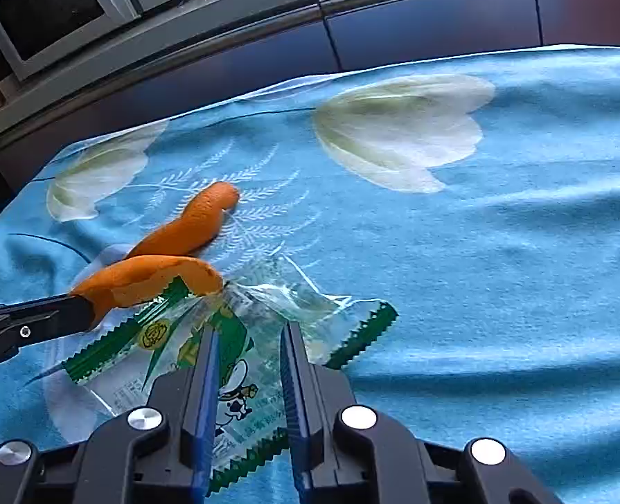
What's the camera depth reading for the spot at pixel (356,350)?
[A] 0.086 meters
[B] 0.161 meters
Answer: B
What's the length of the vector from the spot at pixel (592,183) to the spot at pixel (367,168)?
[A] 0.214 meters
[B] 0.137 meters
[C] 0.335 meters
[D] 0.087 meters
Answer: B
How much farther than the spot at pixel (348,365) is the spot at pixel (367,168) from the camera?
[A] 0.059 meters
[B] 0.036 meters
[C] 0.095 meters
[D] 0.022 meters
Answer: C
